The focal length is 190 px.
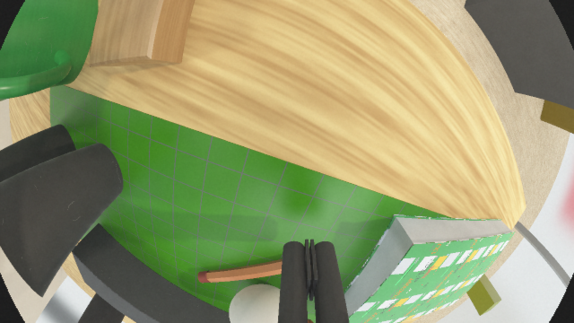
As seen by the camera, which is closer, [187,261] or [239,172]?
[239,172]

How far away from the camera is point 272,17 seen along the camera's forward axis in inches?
2.79

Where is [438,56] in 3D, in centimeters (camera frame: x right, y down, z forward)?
(8.4, -5.9, 7.2)

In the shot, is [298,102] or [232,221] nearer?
[298,102]

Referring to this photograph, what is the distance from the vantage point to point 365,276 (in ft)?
0.40

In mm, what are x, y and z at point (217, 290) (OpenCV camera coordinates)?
(-67, 125, 148)

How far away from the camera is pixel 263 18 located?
2.80 inches

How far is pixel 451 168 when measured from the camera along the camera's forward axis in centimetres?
9.6

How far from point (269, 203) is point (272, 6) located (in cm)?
10.3

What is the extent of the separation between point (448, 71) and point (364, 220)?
0.11 m

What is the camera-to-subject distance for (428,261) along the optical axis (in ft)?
0.29

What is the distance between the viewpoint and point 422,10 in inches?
20.05

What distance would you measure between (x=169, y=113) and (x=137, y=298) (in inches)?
7.02

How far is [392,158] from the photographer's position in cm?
9.5

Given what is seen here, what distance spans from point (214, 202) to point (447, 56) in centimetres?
16.4

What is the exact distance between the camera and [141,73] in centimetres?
7.9

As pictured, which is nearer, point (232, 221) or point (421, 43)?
point (421, 43)
